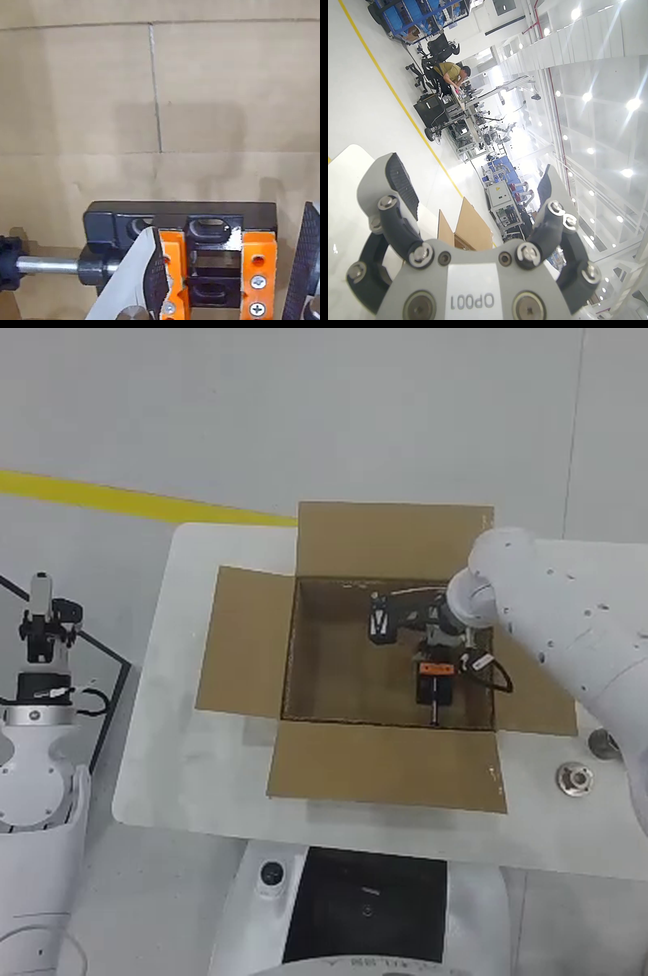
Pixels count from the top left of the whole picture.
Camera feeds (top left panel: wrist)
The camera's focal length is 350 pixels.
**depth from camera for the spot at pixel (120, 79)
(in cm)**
19.1

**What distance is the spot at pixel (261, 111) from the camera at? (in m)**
0.180

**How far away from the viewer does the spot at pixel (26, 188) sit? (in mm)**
220

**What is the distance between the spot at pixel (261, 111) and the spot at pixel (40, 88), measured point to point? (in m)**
0.115

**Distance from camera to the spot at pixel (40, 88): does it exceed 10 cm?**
yes

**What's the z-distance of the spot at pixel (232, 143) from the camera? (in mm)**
187

